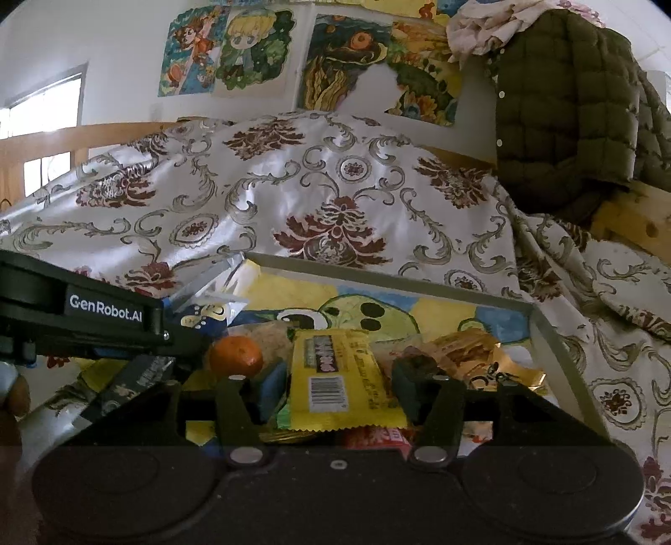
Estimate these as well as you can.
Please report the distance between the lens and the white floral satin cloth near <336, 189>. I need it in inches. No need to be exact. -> 20 in
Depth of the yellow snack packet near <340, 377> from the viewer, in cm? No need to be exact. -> 14 cm
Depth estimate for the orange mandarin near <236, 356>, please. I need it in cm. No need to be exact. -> 18 cm
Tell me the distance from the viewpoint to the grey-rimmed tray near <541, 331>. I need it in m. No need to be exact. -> 0.28 m
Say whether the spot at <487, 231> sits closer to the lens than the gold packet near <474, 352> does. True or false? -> false
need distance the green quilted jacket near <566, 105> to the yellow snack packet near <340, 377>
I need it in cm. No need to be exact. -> 77 cm
